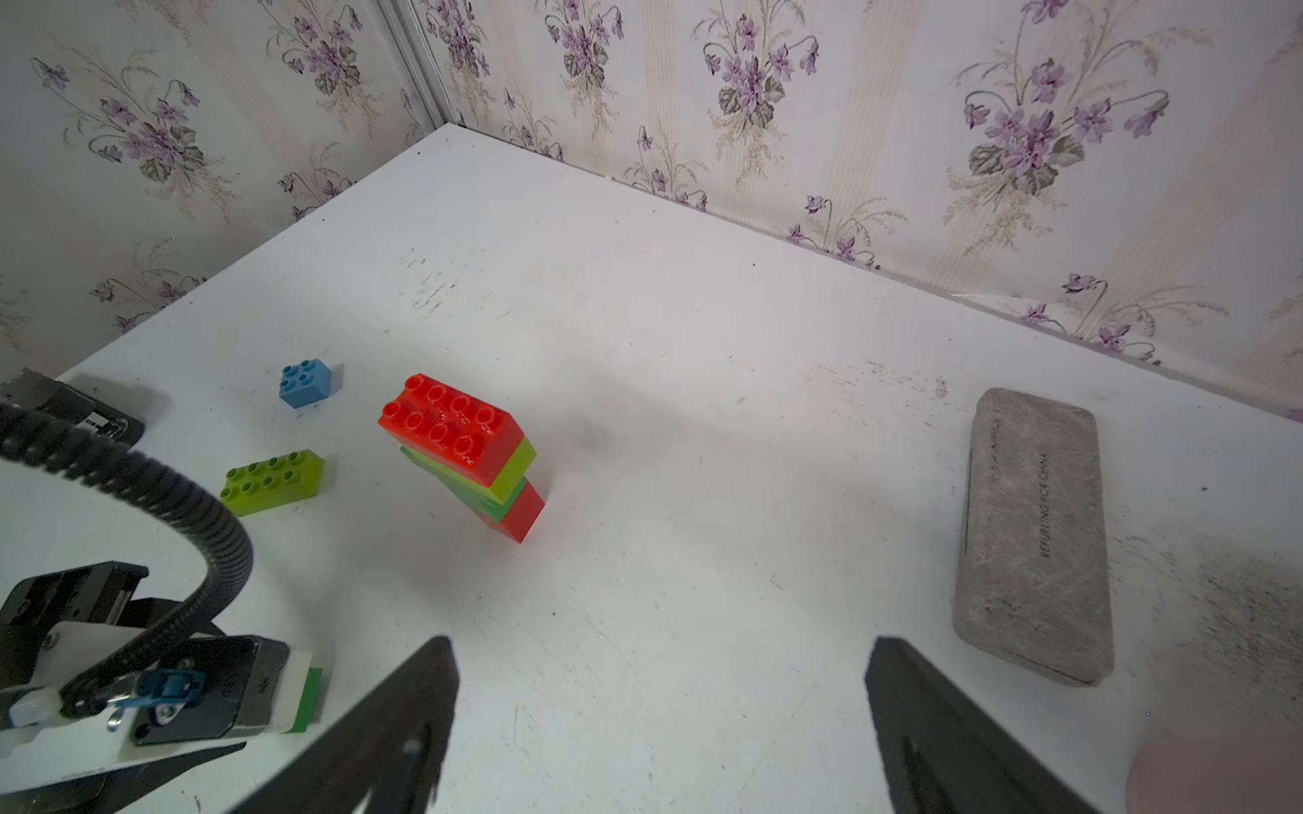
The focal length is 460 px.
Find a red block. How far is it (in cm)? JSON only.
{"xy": [462, 452], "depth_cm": 21.2}
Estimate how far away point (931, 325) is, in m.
0.399
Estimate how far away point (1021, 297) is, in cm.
41.4
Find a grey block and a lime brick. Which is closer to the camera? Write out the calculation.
Grey block: pixel (1031, 535), depth: about 26.6 cm
Lime brick: pixel (271, 479), depth: about 36.1 cm
Comparison: 26.6 < 36.1
Closer: grey block
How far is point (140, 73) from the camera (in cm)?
49.3
